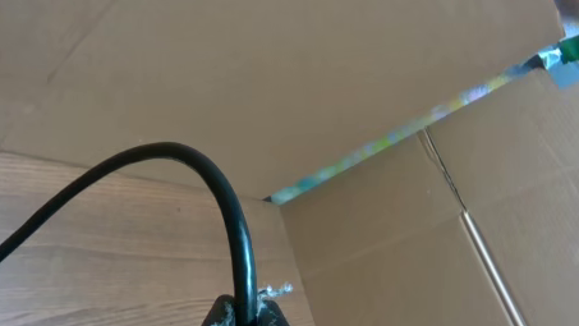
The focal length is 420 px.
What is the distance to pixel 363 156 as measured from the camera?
1.08m

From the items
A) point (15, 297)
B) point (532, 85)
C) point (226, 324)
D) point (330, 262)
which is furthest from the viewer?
point (330, 262)

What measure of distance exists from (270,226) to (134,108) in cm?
57.8

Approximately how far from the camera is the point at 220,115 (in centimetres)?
73.6

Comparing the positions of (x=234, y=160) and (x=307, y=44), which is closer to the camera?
(x=307, y=44)

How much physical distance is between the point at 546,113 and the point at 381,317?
558 mm

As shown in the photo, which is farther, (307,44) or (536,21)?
(536,21)

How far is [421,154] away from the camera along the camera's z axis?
1.00 metres

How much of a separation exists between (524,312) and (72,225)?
2.794ft

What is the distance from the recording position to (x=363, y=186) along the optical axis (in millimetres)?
1068

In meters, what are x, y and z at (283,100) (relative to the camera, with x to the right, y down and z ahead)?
(-0.013, -0.112, 0.752)

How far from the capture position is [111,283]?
66.4cm

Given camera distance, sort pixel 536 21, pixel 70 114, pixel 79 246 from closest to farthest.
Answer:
pixel 70 114 → pixel 79 246 → pixel 536 21

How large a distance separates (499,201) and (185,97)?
0.67 meters

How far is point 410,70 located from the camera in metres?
0.80

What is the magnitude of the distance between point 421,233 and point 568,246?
0.884 feet

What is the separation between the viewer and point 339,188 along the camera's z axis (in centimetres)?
110.8

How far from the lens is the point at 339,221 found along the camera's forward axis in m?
1.09

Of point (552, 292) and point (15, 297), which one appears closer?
point (15, 297)

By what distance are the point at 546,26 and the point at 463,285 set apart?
525 mm

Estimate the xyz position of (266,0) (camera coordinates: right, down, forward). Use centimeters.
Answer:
(-3.1, -21.0, 54.1)

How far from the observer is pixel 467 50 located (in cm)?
78.9

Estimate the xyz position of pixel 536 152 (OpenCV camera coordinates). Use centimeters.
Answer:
(49.1, -2.0, 87.3)
